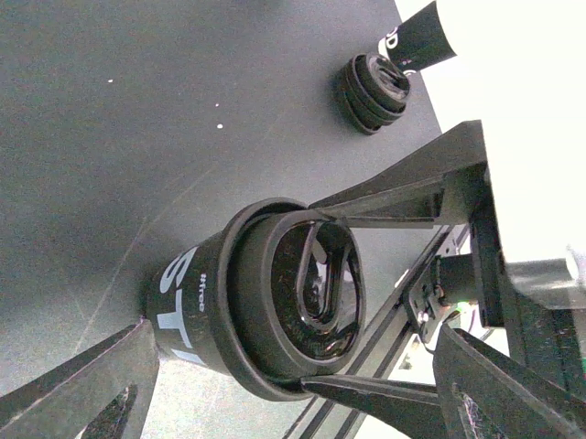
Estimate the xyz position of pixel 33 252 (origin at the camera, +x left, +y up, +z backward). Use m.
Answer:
(0.124, -0.015, -0.170)

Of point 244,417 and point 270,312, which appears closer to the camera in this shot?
point 270,312

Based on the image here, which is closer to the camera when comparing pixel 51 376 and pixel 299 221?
pixel 51 376

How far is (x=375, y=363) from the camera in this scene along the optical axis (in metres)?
0.352

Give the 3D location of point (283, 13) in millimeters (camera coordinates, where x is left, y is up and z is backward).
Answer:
(10, 213, -364)

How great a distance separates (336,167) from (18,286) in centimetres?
28.5

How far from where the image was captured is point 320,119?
372 millimetres

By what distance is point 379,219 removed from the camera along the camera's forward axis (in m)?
0.175

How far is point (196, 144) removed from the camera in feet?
0.827

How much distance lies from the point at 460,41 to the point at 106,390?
0.534m

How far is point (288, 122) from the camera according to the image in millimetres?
333

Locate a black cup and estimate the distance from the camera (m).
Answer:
(188, 302), 0.150 m

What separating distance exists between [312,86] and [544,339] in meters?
0.326

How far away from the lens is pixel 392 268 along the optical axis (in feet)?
1.362

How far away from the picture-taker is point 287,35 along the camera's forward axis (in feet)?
1.180

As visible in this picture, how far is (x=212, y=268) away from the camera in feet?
0.453

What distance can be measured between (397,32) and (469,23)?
0.094 m

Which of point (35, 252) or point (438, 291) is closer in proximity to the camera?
point (35, 252)
